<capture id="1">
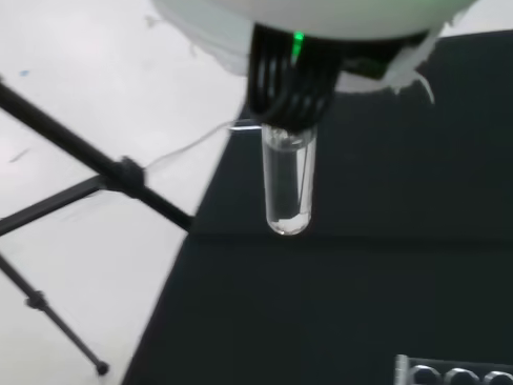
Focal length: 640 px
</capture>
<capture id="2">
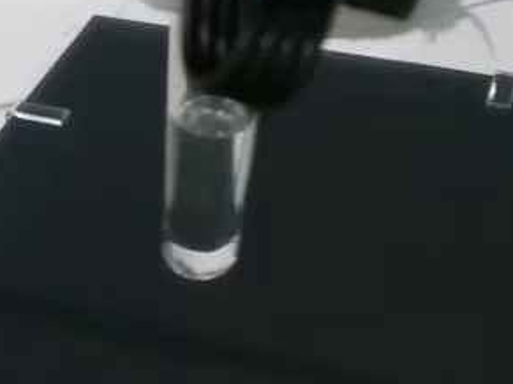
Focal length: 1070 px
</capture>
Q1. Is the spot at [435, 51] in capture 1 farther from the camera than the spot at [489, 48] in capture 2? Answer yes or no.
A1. no

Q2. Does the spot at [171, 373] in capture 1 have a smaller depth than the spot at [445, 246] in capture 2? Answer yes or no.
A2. yes

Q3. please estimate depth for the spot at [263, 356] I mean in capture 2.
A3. approx. 62.8 cm

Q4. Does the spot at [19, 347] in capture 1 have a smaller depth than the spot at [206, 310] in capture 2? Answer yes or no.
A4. no

